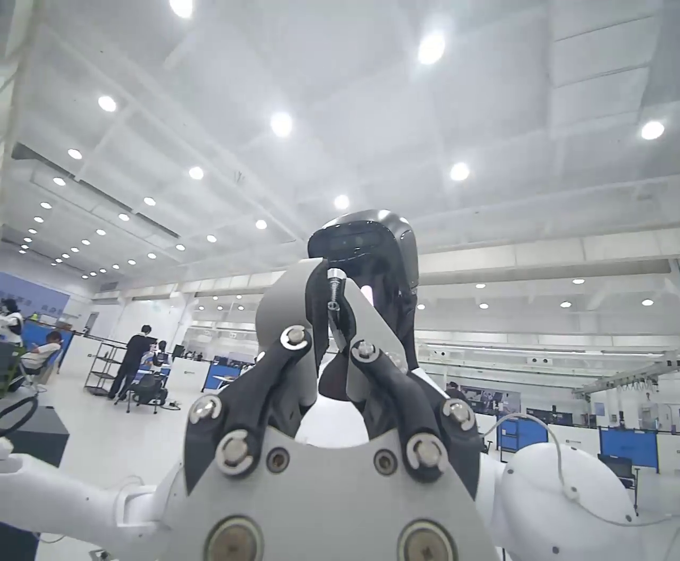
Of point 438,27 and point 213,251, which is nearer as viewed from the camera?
point 438,27

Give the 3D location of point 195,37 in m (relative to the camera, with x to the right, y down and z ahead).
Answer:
(-1.468, -2.666, 2.543)

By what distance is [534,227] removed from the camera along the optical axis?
4.096 meters

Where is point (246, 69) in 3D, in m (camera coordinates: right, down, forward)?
(-0.967, -2.456, 2.789)

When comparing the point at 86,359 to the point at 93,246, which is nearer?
the point at 86,359

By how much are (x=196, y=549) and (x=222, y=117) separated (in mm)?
4212

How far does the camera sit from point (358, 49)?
251.5 centimetres

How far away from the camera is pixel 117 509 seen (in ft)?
1.341

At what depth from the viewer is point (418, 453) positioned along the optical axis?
60 mm

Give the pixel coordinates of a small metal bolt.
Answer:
[333,291]

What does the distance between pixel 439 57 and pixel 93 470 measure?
17.442 ft

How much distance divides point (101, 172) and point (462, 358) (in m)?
8.675

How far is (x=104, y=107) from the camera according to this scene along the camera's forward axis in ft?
10.811

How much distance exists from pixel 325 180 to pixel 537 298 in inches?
201.72

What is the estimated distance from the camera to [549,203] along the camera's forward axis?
12.037 feet

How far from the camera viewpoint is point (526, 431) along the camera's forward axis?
421.1 cm

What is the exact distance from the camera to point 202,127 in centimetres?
345.2

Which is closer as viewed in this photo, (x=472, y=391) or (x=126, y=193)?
(x=126, y=193)
